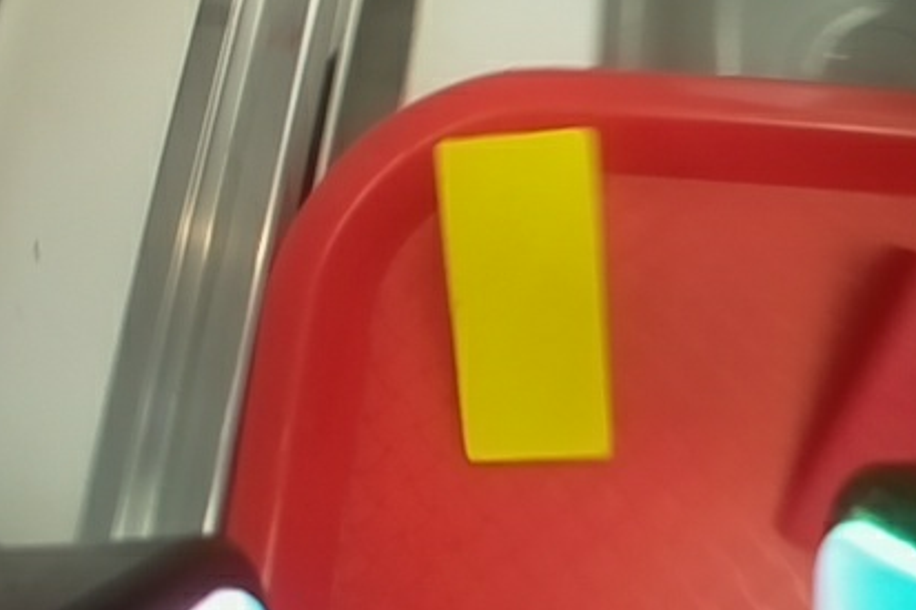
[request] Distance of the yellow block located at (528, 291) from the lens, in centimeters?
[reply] 14 centimeters.
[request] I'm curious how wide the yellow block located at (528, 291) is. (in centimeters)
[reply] 3 centimeters.
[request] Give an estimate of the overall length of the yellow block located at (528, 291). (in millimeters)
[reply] 64 millimeters.
